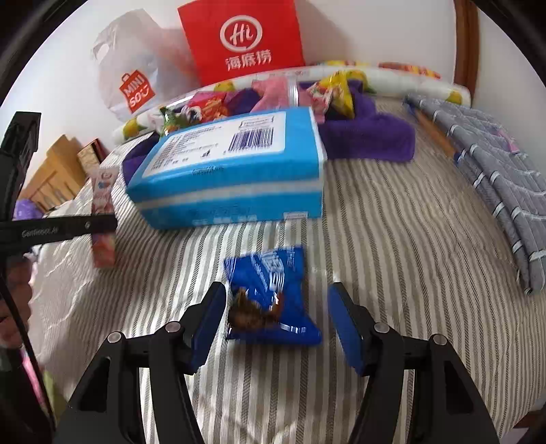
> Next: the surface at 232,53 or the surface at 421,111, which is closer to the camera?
the surface at 421,111
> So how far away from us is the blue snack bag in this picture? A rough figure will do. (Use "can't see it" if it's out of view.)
11 centimeters
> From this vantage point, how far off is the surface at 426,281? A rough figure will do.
11 centimeters
